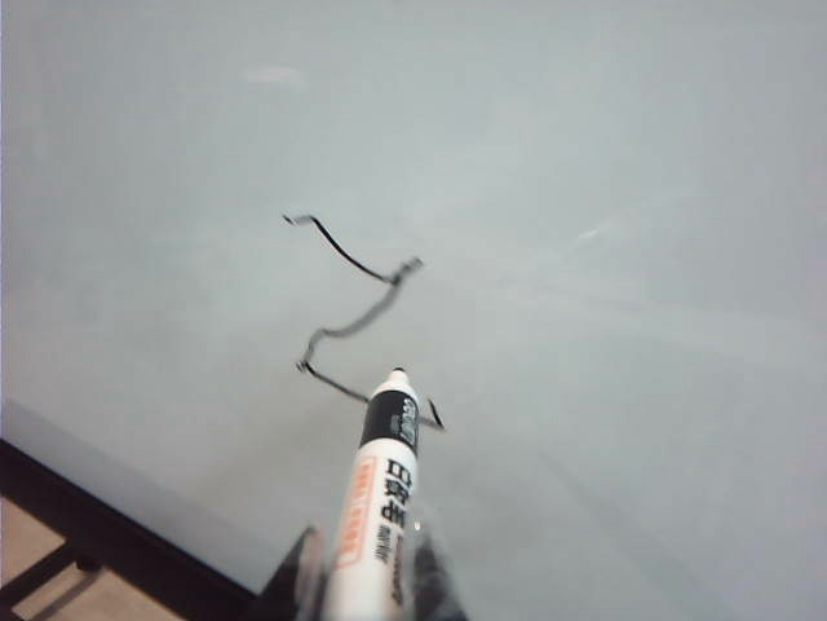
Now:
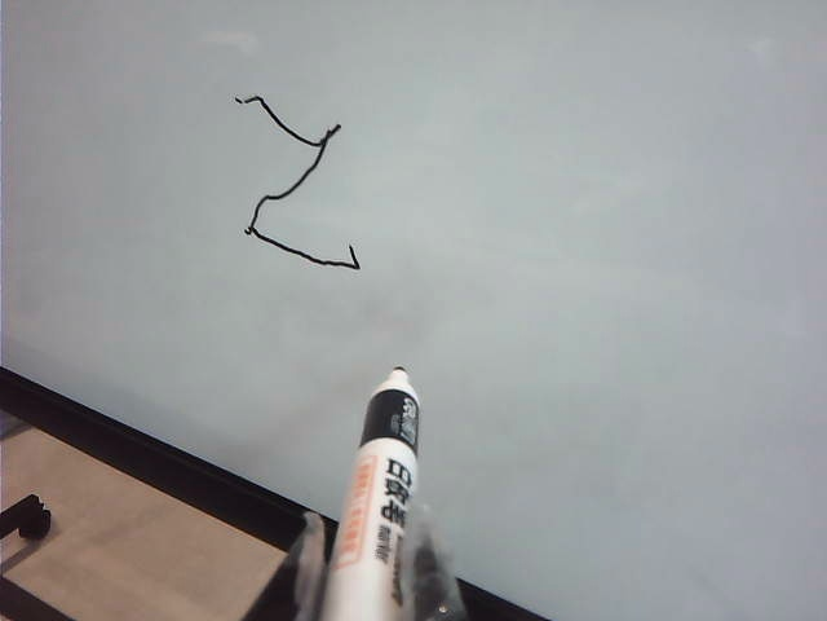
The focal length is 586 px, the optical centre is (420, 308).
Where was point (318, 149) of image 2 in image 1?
[389, 285]
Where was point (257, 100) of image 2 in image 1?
[311, 220]
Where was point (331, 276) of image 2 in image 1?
hidden
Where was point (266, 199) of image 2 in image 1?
[324, 335]
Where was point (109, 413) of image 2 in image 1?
[149, 524]
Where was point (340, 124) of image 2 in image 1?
[419, 258]
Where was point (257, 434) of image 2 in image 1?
hidden
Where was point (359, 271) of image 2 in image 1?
[443, 431]
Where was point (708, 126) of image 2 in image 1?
out of view
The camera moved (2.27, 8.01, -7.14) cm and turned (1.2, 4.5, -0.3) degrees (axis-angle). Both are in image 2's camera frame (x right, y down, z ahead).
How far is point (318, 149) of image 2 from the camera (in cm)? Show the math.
In image 1: (389, 285)
Lens distortion: small
With the camera's turn undone = (389, 285) rotated by (-1.2, -4.5, 0.3) degrees = (343, 297)
Shift in y = 297 - 149 = 148 px
Pixels from centre = 297 - 308 = -11 px
Depth = (focal length · move down - pixels from centre · move ahead) / shift = (586 · 8.01 - (-11) · (-7.14)) / 148 = (4693.86 - 78.54) / 148 = 4615.32 / 148 = 31.2 cm
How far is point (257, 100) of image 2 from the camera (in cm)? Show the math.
In image 1: (311, 220)
Lens distortion: small
With the camera's turn undone = (311, 220) rotated by (-1.2, -4.5, 0.3) degrees = (263, 230)
Shift in y = 230 - 100 = 130 px
Pixels from centre = 230 - 308 = -78 px
Depth = (focal length · move down - pixels from centre · move ahead) / shift = (586 · 8.01 - (-78) · (-7.14)) / 130 = (4693.86 - 556.92) / 130 = 4136.94 / 130 = 31.8 cm
